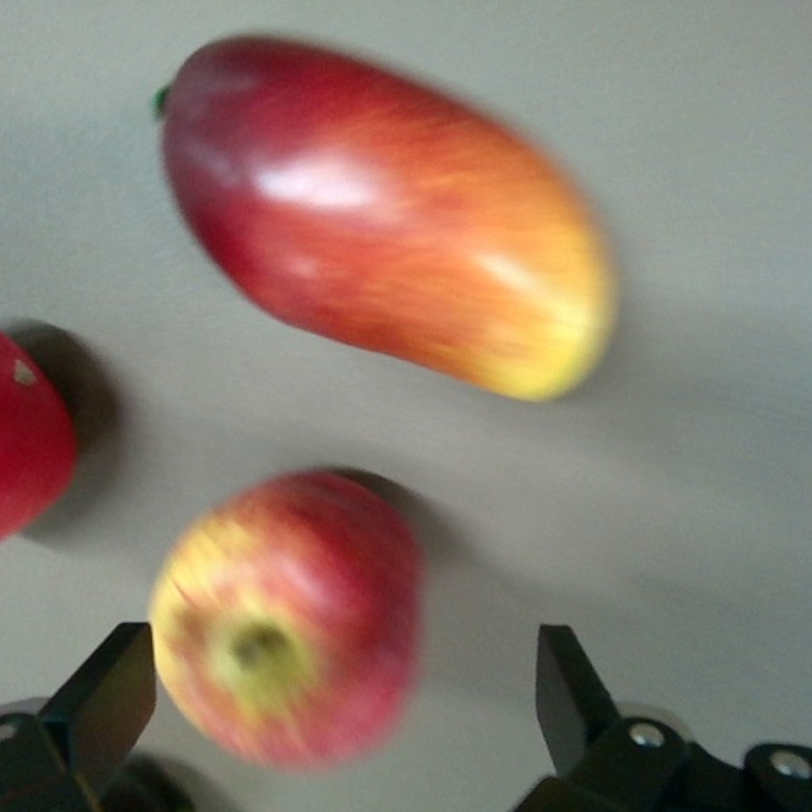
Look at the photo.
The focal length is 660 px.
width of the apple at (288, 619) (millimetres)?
67 millimetres
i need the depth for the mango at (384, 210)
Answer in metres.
0.142 metres
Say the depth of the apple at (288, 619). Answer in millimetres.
155 millimetres
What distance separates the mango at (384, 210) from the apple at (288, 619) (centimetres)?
9.6 centimetres
